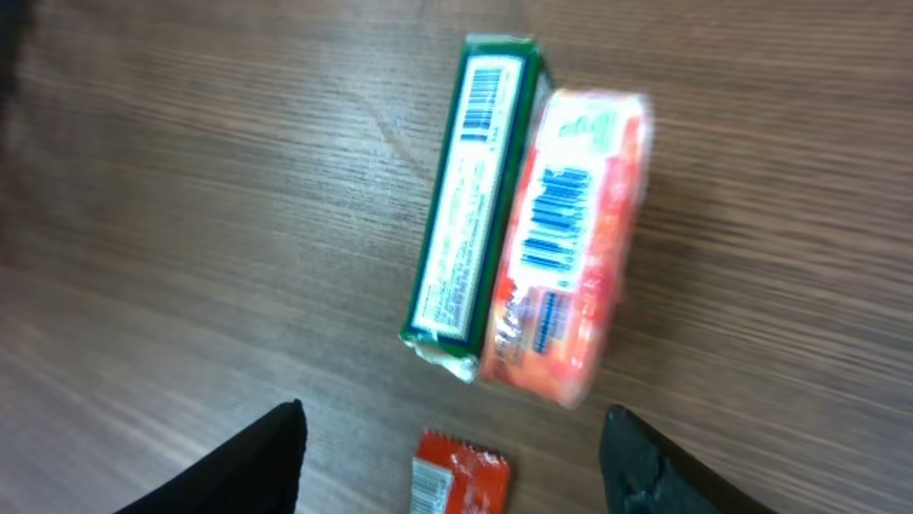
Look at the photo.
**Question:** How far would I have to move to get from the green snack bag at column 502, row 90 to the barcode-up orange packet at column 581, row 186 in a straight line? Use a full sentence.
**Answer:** The straight-line distance between the green snack bag at column 502, row 90 and the barcode-up orange packet at column 581, row 186 is 4.4 cm.

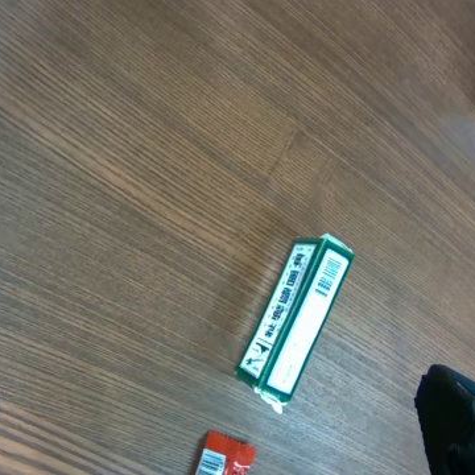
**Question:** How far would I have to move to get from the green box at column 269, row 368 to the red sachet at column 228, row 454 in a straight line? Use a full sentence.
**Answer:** The straight-line distance between the green box at column 269, row 368 and the red sachet at column 228, row 454 is 6.7 cm.

